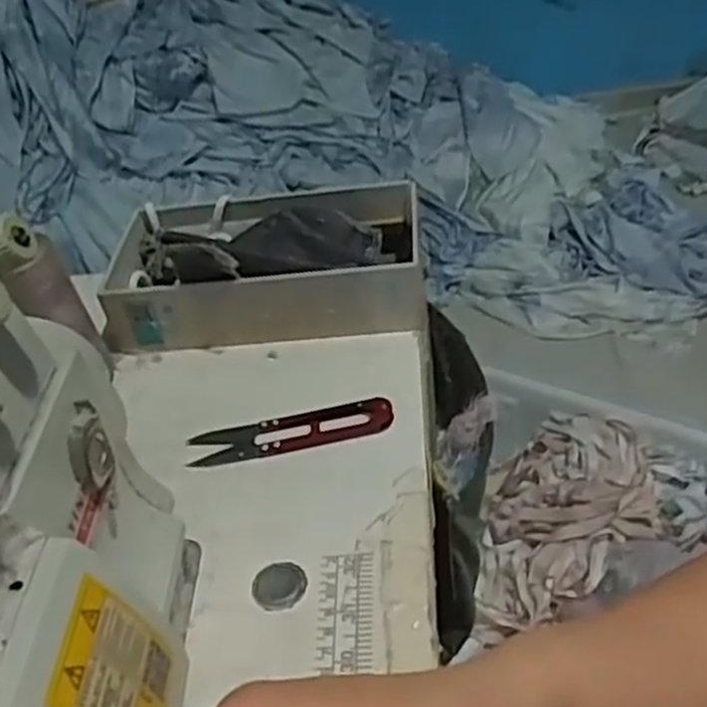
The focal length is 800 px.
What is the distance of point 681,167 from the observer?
6.697ft

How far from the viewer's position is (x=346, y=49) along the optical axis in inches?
78.40

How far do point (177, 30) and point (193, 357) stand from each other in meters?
1.53

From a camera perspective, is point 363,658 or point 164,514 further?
point 164,514

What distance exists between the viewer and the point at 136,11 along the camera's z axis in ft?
6.08

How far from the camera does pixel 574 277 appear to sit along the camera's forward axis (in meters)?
1.77

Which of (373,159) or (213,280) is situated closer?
(213,280)

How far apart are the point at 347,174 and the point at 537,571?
1.29 m

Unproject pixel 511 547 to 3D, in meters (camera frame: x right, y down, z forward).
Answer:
(0.183, 0.224, 0.909)

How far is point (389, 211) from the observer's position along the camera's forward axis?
1.931 feet

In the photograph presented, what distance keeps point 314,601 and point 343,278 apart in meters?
0.21

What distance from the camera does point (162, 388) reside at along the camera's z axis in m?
0.52

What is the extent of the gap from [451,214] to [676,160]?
651 millimetres

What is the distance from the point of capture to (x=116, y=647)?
11.18 inches

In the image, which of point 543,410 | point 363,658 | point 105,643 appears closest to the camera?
point 105,643

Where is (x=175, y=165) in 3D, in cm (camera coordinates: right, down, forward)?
(-40.9, -43.2, 186.8)

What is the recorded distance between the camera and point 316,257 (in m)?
0.56

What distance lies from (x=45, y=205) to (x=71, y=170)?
9.7 cm

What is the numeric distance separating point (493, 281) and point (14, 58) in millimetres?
1136

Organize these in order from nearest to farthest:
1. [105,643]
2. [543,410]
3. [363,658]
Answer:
[105,643], [363,658], [543,410]

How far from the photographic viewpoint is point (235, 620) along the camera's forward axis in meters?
0.37

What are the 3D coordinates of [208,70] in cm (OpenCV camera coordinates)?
(-32.6, -63.7, 183.1)
